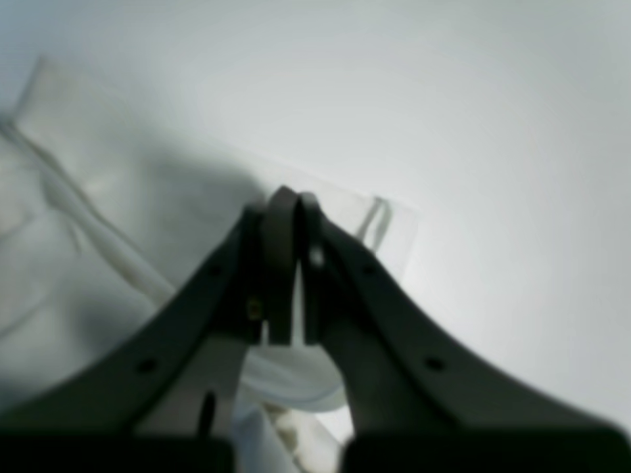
What is the direct line distance between the point at x=546, y=150 and the point at x=420, y=215? Use millimeters.
68
Give me the range from the camera to the point at x=580, y=242. Use millimeters.
183
Distance of the point at x=449, y=81 from the lens? Use millimeters.
180
How far is the point at x=236, y=58 from where the picture was taken? Use millimeters.
178
